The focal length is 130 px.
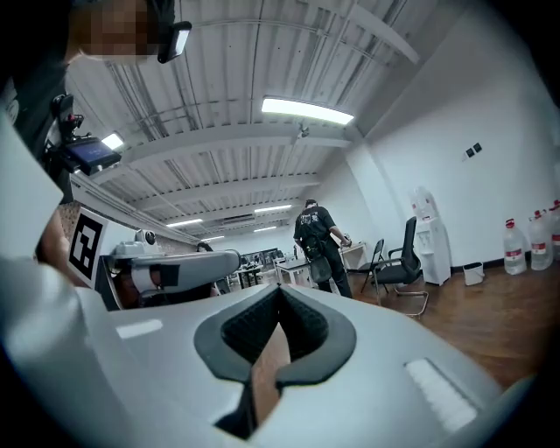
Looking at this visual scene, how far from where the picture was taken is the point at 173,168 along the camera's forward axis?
202.9cm

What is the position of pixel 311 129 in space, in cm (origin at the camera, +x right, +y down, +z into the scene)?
(48.3, -146.1, 184.0)

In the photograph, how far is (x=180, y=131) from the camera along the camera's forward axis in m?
1.415

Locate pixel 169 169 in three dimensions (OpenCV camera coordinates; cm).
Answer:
(-213.3, -98.4, 200.1)

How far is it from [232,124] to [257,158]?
915mm

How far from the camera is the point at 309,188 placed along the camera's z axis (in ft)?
13.134

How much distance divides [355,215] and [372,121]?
1754 mm

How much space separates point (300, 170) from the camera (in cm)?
315.9

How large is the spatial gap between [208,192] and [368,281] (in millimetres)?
3819

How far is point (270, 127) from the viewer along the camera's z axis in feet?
5.565

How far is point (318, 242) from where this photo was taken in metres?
1.346

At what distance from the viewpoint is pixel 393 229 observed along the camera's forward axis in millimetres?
1619

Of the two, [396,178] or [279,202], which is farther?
[279,202]

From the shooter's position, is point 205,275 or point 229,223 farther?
point 229,223

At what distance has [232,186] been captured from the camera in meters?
2.977

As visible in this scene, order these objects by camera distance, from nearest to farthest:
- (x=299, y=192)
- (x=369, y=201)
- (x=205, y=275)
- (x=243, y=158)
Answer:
(x=205, y=275), (x=369, y=201), (x=243, y=158), (x=299, y=192)

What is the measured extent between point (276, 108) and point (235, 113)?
791mm

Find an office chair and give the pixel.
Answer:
(408, 262)
